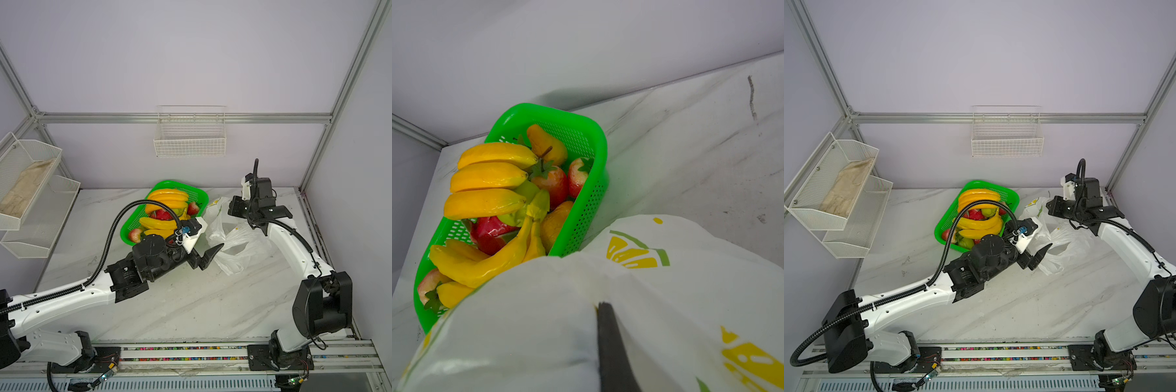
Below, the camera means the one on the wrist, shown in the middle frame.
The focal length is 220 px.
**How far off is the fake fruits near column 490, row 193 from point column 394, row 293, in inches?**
~22.7 inches

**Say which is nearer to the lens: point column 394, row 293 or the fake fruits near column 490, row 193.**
The fake fruits near column 490, row 193

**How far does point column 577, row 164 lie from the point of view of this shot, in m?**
~0.341 metres

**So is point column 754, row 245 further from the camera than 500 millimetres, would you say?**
No

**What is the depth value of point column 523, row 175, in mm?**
~276 millimetres

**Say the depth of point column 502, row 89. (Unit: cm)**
~47.4 centimetres

